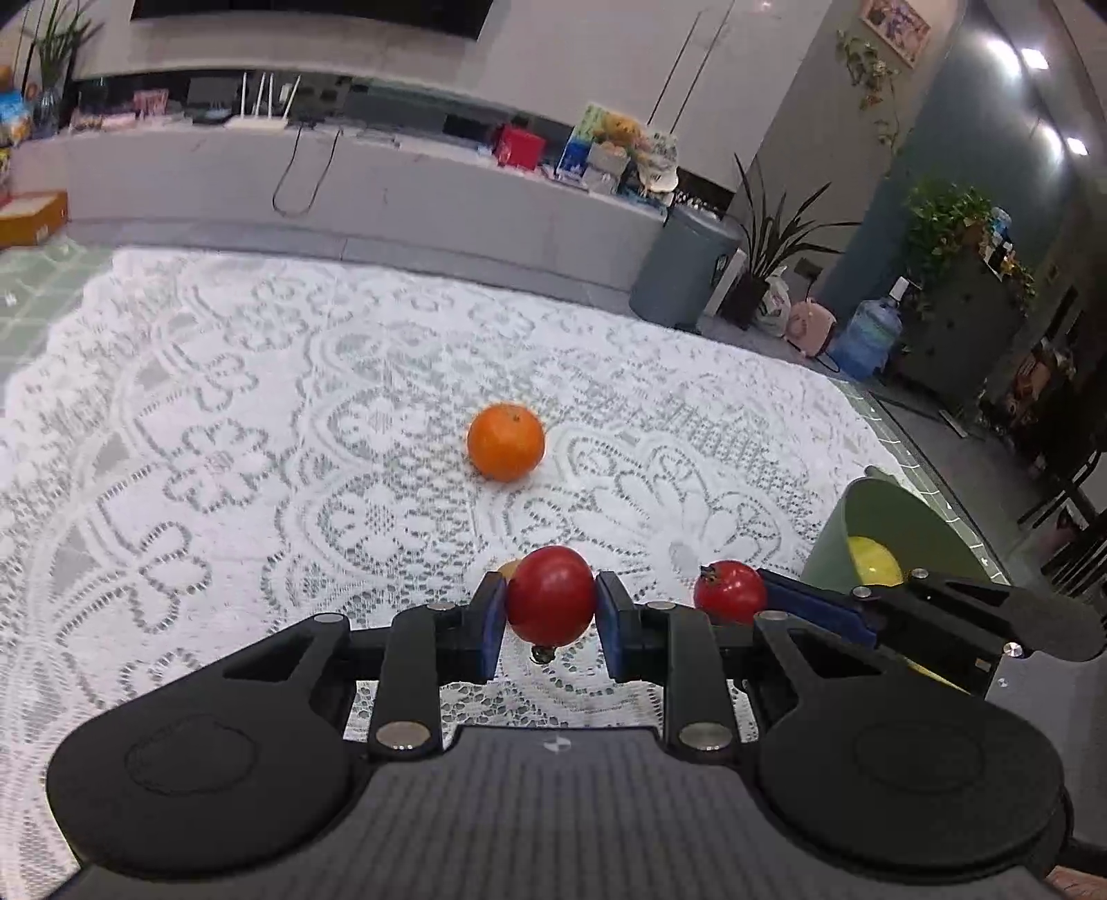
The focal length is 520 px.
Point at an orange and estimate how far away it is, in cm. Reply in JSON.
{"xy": [506, 441], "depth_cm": 27.8}
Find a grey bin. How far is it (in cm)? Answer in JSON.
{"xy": [682, 266], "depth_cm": 155.1}
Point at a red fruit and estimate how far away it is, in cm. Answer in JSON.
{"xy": [551, 595], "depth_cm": 14.2}
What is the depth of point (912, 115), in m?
1.605
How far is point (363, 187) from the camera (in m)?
1.313
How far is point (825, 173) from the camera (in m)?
1.824
